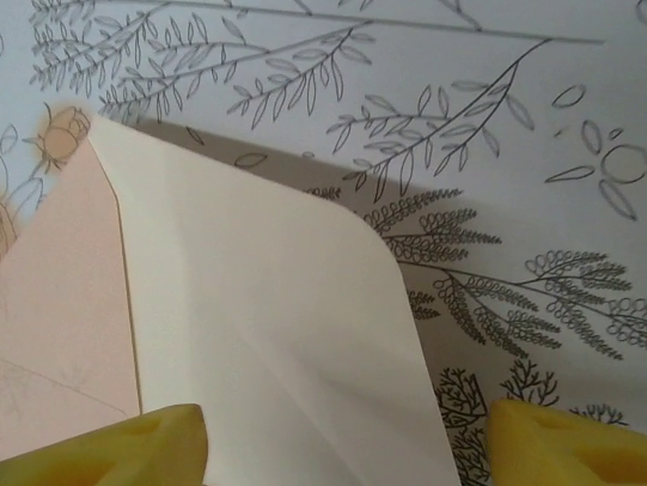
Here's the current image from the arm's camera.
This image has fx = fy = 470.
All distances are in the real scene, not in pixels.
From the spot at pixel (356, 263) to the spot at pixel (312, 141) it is 3.3 centimeters.
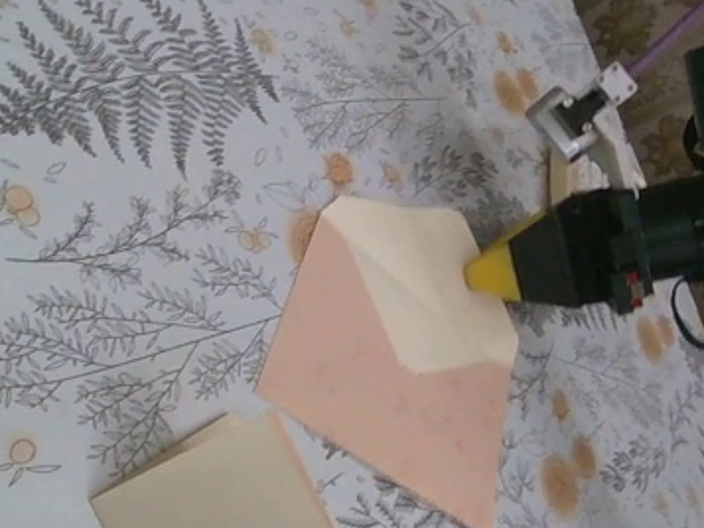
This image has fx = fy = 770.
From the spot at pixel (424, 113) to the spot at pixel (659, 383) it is 30.9 centimeters.
